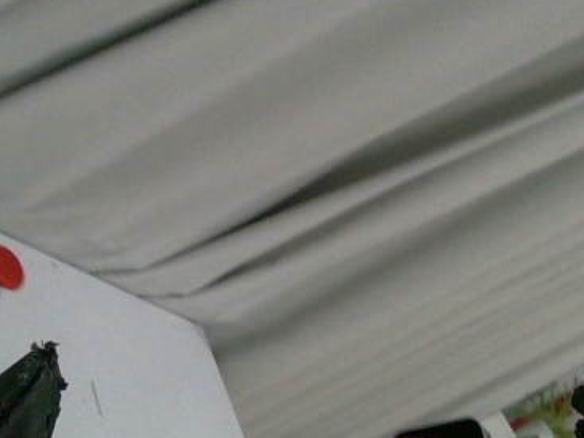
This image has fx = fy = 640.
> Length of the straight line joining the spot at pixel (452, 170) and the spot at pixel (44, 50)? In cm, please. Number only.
53.4
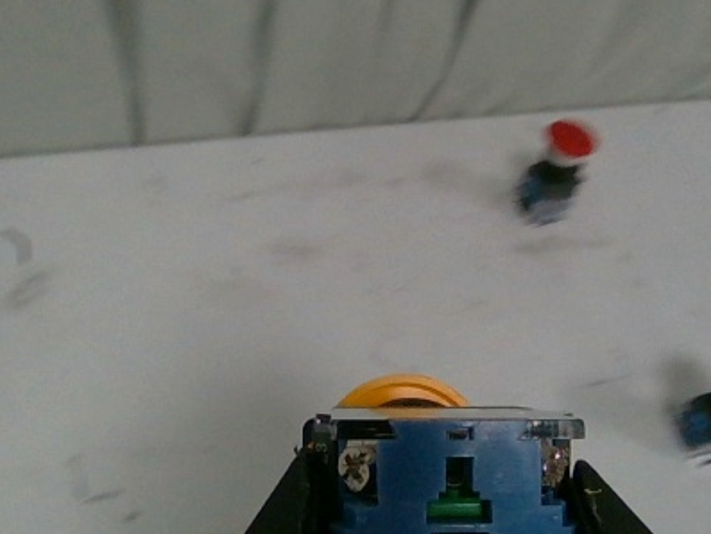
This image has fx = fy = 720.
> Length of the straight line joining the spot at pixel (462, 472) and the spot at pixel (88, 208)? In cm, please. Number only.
46.6
